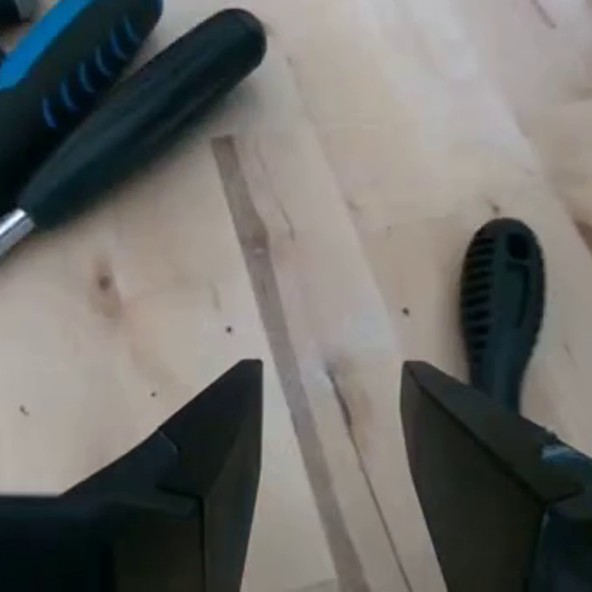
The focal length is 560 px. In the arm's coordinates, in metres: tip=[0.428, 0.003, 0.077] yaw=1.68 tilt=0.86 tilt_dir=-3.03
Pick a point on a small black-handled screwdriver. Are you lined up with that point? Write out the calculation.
Small black-handled screwdriver: pixel (500, 306)
Where the gripper would land if it went straight down: (313, 458)
Offset right in the picture: about 0.060 m
Offset up in the picture: about 0.044 m
Picture right, in the arm's axes = (cos(yaw), sin(yaw)) = (cos(1.68), sin(1.68)) = (-0.109, 0.994)
Picture up, in the arm's axes = (-sin(yaw), cos(yaw)) = (-0.994, -0.109)
Move = offset right * picture right + offset up * picture up = 0.060 * (-0.109, 0.994) + 0.044 * (-0.994, -0.109) = (-0.050, 0.055) m
Goal = tip + move = (0.428, 0.003) + (-0.050, 0.055) = (0.378, 0.058) m
Length of the move = sqrt((-0.050)^2 + 0.055^2) = 0.074 m
Lined up (within 0.02 m)? 0.074 >= 0.02, so no
